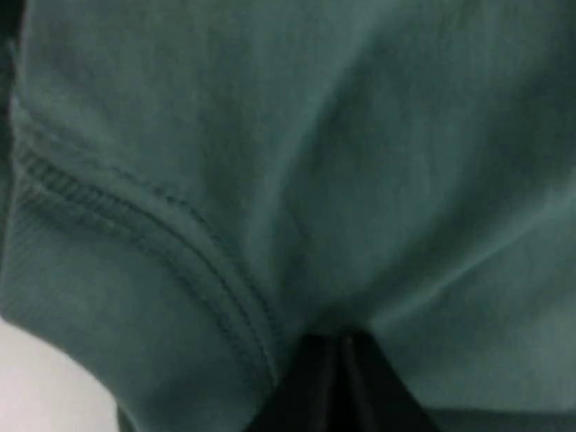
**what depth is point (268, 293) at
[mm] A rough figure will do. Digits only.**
115

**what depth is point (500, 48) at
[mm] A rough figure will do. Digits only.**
105

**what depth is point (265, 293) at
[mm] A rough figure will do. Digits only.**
115

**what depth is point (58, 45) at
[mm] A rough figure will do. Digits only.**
103

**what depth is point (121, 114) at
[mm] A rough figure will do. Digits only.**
105

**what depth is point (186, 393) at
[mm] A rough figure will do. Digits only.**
117

